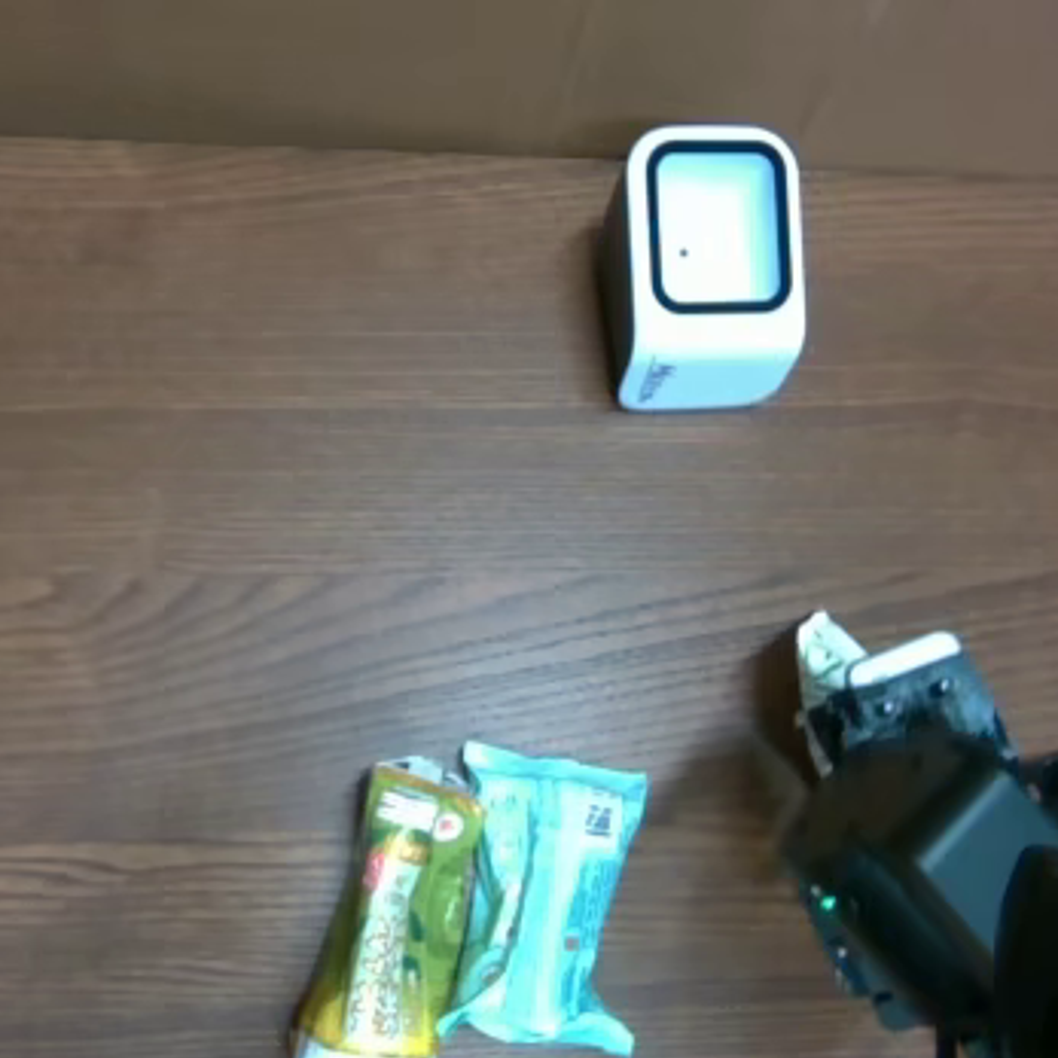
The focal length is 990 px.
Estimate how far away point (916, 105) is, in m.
0.559
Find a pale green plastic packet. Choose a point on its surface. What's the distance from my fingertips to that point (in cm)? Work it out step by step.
Where the fingertips would meet: at (452, 903), depth ≈ 9.5 cm
Pale green plastic packet: at (562, 806), depth ≈ 44.4 cm
Forward = object depth − fingertip depth = 44.4 − 9.5 = 34.9 cm
Right of the fingertips ≈ 4.6 cm
Down from the fingertips ≈ 8.0 cm
Straight-line distance = √(forward² + right² + down²) = √(34.9² + 4.6² + 8.0²) = 36.1 cm
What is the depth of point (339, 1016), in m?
0.395
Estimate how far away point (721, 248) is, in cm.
48.6
